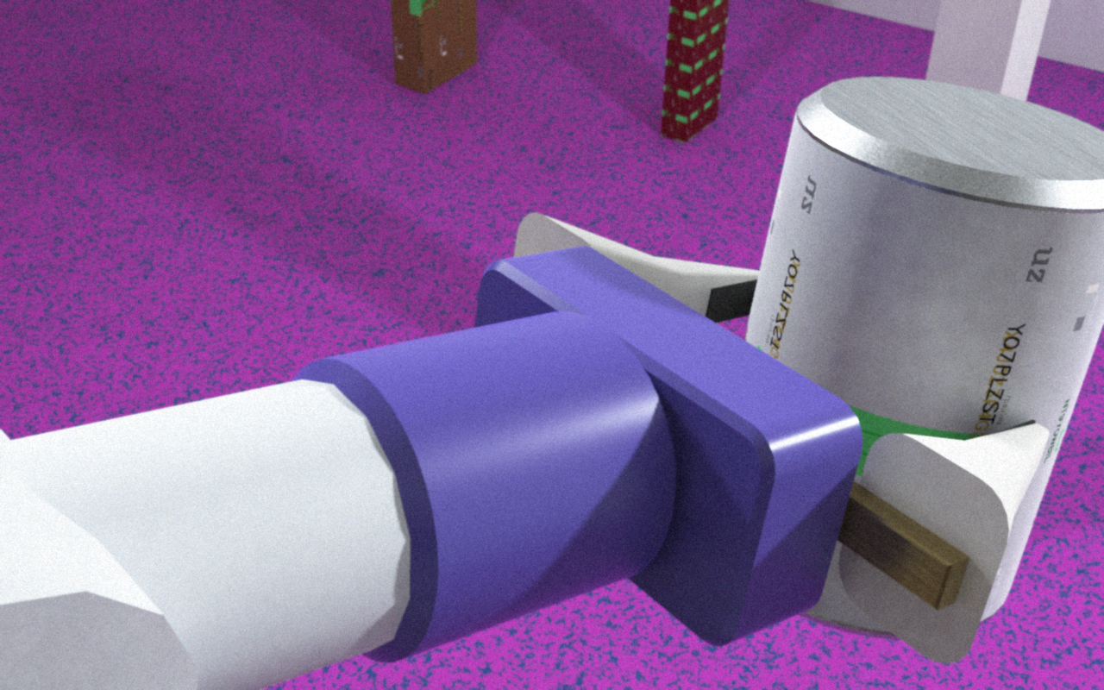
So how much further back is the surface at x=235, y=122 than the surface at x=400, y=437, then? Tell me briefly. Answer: Around 2.46 m deeper.
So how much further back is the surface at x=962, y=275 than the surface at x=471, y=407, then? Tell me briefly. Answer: Around 0.05 m deeper.
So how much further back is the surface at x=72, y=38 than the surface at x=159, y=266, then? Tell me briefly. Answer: Around 0.66 m deeper.
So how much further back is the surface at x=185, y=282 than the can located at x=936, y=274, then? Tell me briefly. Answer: Around 1.98 m deeper.
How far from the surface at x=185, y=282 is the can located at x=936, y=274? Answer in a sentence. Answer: I'd say 2.09 m.
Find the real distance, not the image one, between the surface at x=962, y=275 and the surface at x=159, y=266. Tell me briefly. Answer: Somewhere around 2.14 m.
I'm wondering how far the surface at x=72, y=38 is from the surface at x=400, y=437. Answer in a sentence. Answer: I get 2.97 m.
